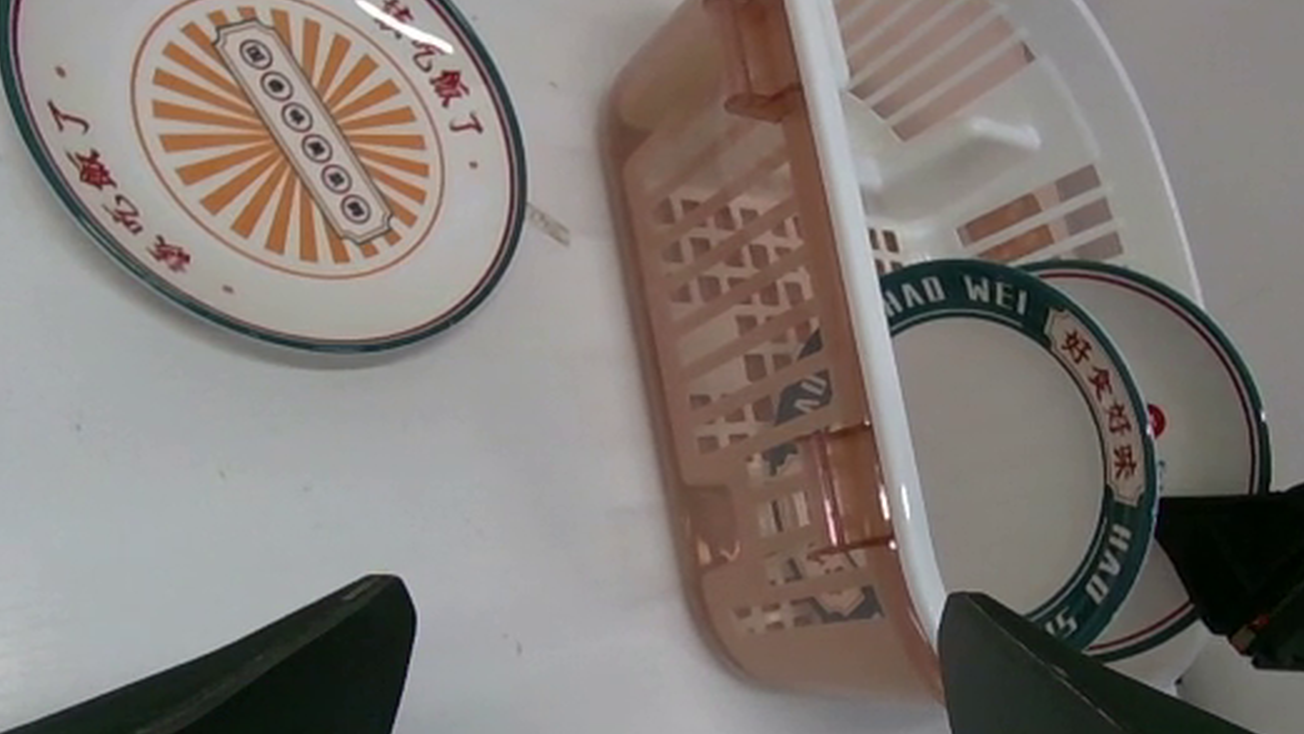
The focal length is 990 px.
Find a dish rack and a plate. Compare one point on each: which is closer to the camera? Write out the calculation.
Dish rack: pixel (885, 91), depth ≈ 61.0 cm
Plate: pixel (251, 96), depth ≈ 38.9 cm
Depths: 38.9 < 61.0
Answer: plate
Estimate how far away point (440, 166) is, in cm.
44.0
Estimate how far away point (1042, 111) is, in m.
0.594
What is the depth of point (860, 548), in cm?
36.3
